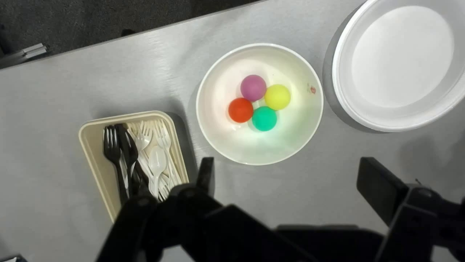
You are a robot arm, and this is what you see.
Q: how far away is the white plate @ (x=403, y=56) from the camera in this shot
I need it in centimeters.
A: Maybe 41.5 centimeters.
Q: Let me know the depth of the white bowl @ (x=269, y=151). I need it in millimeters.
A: It's 431 millimeters away.
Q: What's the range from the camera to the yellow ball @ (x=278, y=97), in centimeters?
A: The depth is 39.9 centimeters.
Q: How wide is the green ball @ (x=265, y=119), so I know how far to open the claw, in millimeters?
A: roughly 41 millimeters
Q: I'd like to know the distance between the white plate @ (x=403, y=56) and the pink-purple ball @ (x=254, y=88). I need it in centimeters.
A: That's roughly 24.0 centimeters.
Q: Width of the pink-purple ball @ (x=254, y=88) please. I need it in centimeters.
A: 4.0 centimeters
